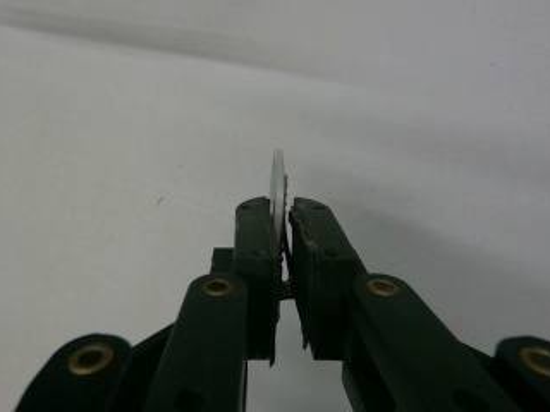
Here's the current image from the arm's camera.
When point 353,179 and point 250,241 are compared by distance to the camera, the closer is point 250,241.
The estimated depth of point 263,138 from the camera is 17 centimeters.
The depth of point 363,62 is 17 centimeters.
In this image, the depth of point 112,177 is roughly 18 centimeters.
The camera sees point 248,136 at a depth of 17 centimeters.
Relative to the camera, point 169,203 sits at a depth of 17 centimeters.
